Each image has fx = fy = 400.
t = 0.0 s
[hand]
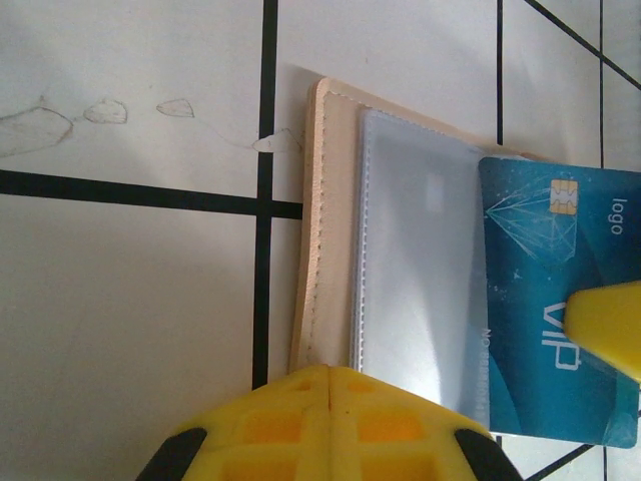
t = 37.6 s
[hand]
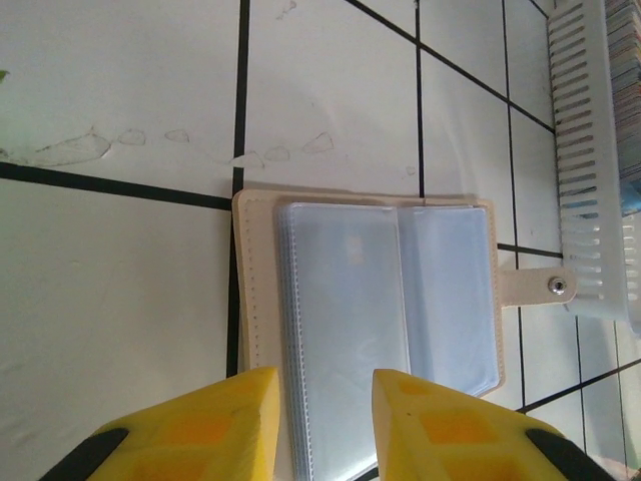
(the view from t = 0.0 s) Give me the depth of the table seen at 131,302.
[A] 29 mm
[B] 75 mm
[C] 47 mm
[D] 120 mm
[B] 75 mm
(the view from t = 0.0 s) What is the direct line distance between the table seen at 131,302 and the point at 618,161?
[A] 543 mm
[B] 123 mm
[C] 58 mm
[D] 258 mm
[D] 258 mm
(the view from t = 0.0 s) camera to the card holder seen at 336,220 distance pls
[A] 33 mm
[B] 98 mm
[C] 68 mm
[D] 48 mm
[B] 98 mm
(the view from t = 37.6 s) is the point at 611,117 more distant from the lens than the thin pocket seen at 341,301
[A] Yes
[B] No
[A] Yes
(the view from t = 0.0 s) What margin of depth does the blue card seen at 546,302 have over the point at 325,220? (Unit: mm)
24 mm
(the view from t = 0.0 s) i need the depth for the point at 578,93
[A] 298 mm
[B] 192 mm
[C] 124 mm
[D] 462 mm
[B] 192 mm
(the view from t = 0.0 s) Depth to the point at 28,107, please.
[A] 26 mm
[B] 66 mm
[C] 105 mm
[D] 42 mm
[B] 66 mm
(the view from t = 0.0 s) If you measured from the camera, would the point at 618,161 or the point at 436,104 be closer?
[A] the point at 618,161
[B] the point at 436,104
[B] the point at 436,104
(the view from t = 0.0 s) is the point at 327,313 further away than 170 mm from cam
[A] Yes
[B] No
[B] No
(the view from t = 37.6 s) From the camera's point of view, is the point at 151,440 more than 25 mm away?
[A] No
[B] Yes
[B] Yes
